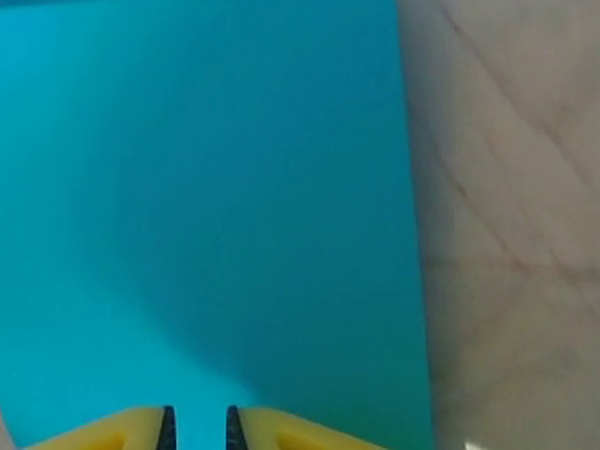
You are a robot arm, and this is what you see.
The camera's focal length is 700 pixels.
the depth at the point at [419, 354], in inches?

The point at [419, 354] lies at roughly 3.3 in from the camera.

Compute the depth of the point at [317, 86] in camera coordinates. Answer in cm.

In this image, the depth of the point at [317, 86] is roughly 7.3 cm.

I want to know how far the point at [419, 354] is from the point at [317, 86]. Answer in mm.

distance from the point at [419, 354] to the point at [317, 86] is roughly 34 mm

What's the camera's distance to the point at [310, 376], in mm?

The point at [310, 376] sits 96 mm from the camera.

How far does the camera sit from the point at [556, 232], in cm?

The point at [556, 232] appears at a camera distance of 7.2 cm.

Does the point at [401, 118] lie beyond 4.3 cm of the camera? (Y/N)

Y.

